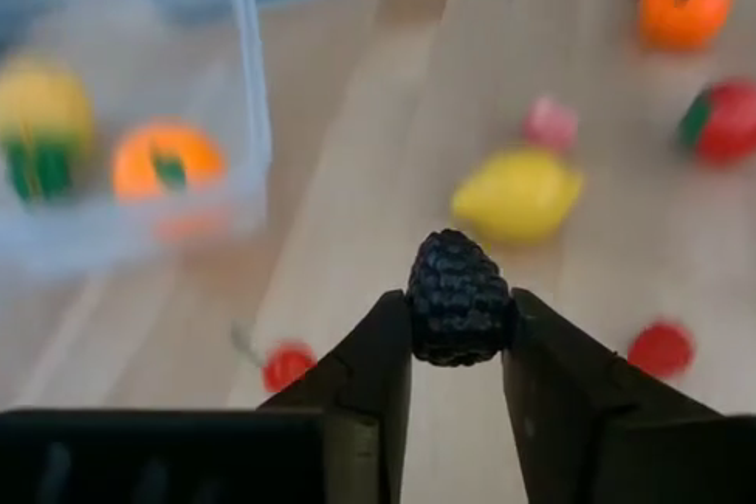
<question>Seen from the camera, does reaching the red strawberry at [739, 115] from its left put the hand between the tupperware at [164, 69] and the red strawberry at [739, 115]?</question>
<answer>Yes.</answer>
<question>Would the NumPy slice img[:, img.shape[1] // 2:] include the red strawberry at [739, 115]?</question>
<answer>Yes.</answer>
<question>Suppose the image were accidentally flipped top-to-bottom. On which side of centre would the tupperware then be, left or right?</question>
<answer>Left.</answer>
